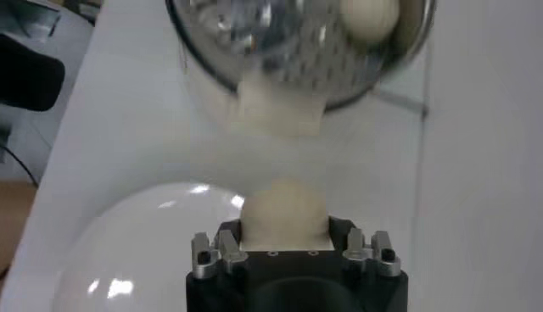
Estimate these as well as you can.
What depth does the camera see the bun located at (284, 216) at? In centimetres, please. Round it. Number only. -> 22
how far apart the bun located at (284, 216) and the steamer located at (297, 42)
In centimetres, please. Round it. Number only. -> 22
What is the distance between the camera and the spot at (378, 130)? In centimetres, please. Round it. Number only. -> 51
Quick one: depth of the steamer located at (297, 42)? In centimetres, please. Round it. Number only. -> 34
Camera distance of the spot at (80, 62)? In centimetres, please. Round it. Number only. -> 85
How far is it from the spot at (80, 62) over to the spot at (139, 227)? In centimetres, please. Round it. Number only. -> 74
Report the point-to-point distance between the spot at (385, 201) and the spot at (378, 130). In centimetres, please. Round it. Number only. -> 13
